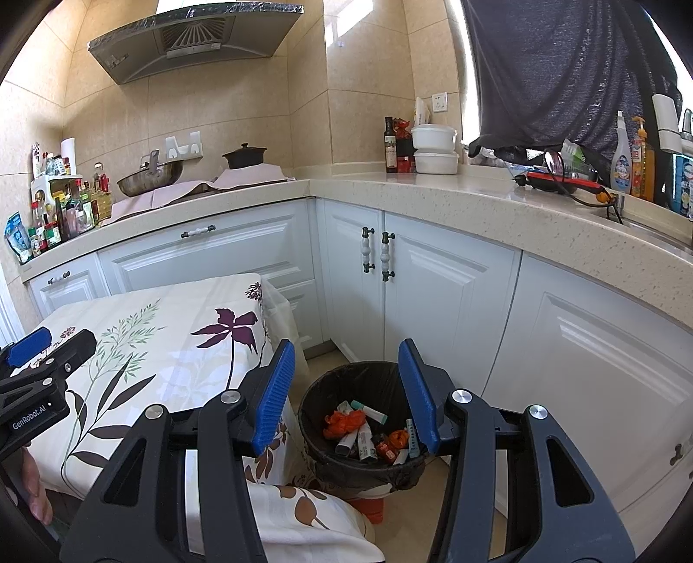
- From this vantage point, how far off is the point at (x=369, y=282)?
- 74.5 cm.
- How much distance separates the camera from the point at (x=500, y=270)?
- 36.8 cm.
- Distance, the point at (x=500, y=270) to the point at (x=369, y=282)?
- 41.7 cm.
- delta depth the point at (x=158, y=140) vs the point at (x=196, y=229)?
- 21.6 cm.
- How far is it from the point at (x=196, y=229) over to the point at (x=354, y=290)?
- 54.7 cm.
- Range to the point at (x=354, y=290)?
- 84.1 cm.
- Depth of the point at (x=179, y=236) from the viewer?
- 73.4 cm.
